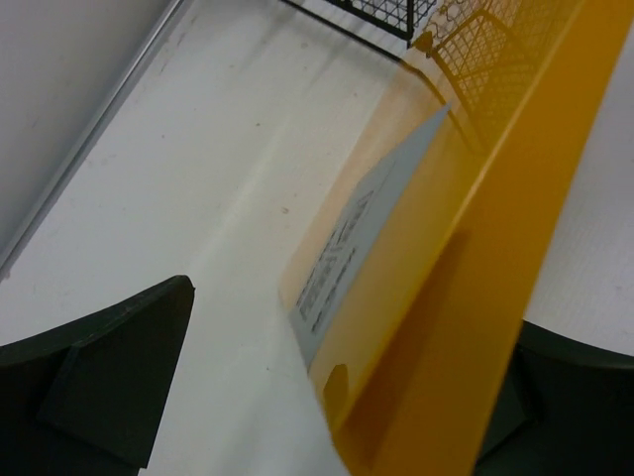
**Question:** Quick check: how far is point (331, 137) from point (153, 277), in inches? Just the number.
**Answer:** 8.7

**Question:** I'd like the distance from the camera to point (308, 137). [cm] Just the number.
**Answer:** 37.1

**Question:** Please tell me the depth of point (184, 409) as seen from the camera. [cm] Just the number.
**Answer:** 34.1

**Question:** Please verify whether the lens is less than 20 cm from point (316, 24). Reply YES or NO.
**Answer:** NO.

